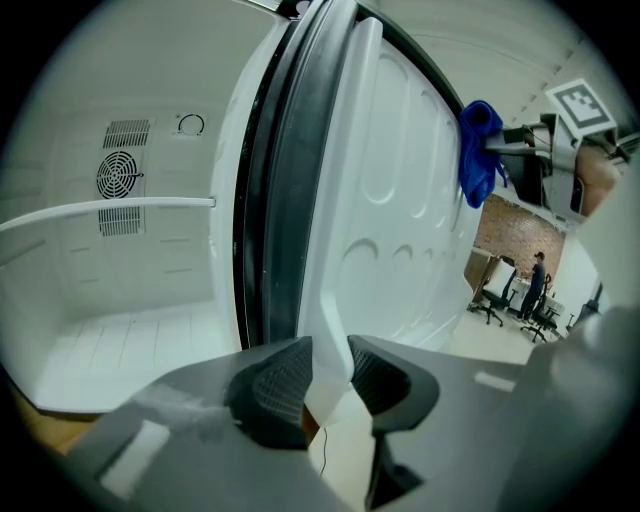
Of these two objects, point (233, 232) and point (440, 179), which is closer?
point (233, 232)

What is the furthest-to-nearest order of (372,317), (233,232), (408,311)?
(408,311) > (372,317) > (233,232)

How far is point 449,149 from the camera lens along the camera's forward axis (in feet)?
0.443

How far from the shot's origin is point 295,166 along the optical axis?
0.066 meters

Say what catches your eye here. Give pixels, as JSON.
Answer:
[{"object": "cloth", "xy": [478, 150]}]

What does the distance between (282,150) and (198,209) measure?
10.56 inches

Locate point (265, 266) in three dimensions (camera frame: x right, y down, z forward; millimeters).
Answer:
(-34, 4, 81)

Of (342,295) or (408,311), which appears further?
(408,311)

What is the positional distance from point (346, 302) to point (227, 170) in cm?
14.2

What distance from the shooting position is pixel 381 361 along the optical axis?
0.070 meters

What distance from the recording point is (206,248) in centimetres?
24.7

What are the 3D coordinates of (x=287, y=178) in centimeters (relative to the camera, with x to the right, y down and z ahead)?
(-1.9, -4.0, 6.7)

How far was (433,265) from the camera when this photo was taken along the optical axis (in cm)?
17.7

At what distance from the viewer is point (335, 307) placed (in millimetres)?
91

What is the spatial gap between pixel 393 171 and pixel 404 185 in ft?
0.081

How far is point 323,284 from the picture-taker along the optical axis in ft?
0.288

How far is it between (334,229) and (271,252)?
3.6 cm

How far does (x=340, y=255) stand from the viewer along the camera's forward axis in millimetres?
86
